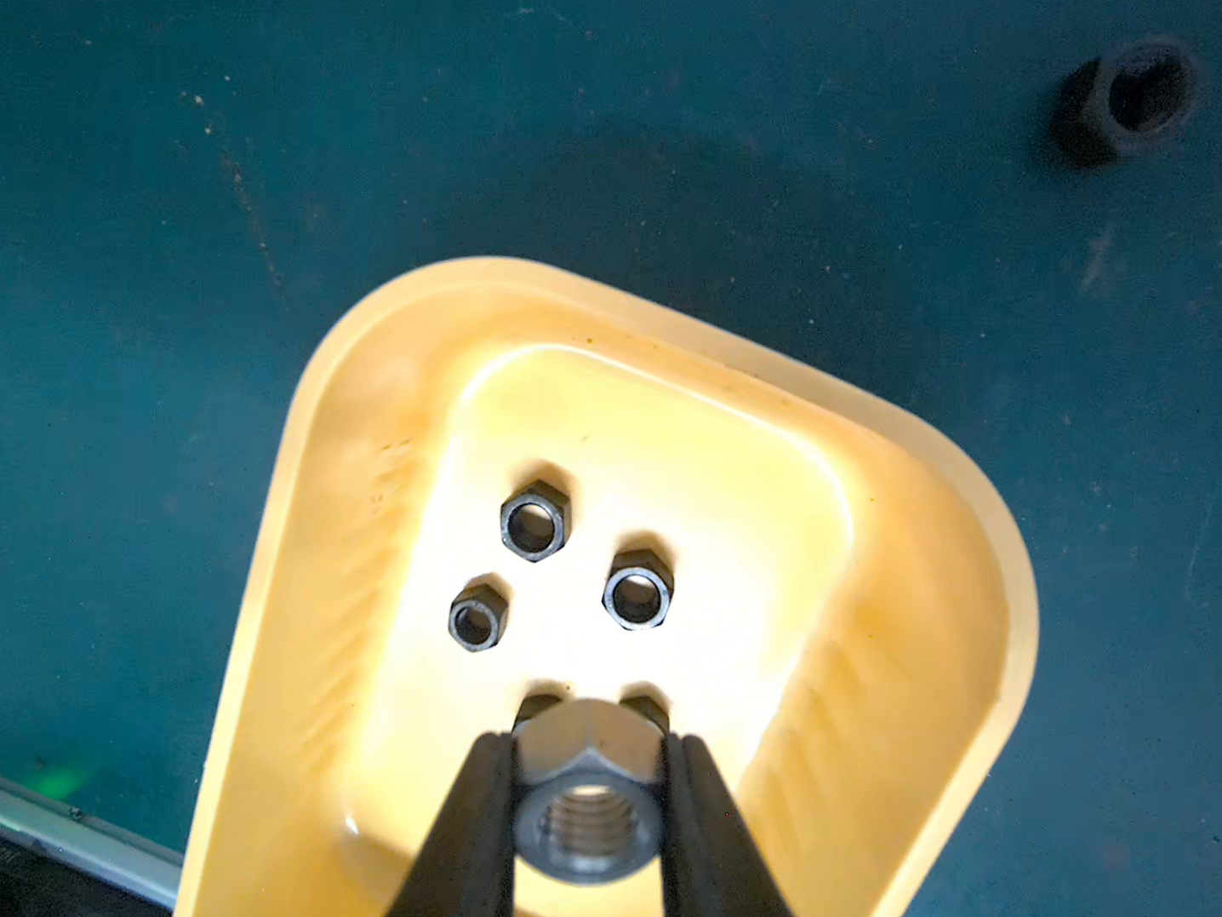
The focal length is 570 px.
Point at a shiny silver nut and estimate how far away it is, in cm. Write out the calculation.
Position in the image: (589, 736)
Edge pixels: (516, 742), (661, 742)
Size in the image = 661 − 516 = 145 px
True size ≈ 2.2 cm
Depth = focal length × true size / size in the image = 570 × 2.2 / 145 = 8.6 cm
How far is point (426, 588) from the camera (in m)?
0.203
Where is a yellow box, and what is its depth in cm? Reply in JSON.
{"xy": [839, 650], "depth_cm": 17.6}
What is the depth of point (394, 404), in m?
0.158
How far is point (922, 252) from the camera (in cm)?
16.4
